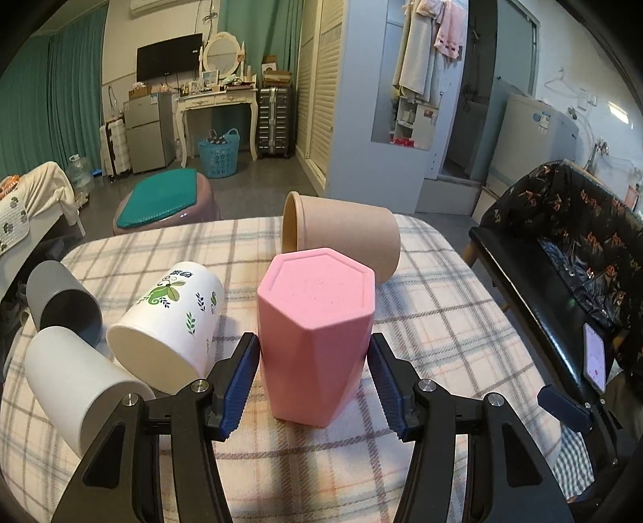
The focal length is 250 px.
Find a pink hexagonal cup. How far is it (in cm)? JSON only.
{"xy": [316, 298], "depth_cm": 9.4}
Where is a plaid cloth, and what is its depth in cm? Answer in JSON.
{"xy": [282, 471], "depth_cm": 11.6}
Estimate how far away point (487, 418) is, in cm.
5.3
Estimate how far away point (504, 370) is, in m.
0.17
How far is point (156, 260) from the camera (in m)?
0.25
